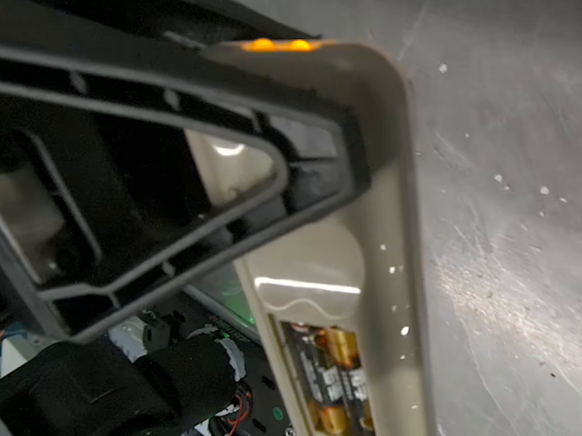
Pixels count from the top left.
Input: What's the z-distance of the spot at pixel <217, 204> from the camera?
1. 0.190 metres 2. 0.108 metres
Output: 2.
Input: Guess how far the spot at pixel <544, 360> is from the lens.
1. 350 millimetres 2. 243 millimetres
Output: 2.
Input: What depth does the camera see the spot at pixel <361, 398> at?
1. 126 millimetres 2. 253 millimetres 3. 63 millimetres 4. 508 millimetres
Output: 1.
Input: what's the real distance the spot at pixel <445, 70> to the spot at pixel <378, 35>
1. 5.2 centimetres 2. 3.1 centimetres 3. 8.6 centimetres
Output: 1.
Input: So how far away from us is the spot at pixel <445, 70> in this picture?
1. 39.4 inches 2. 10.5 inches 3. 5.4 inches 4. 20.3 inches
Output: 2.
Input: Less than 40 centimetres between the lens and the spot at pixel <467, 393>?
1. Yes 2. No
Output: 1.
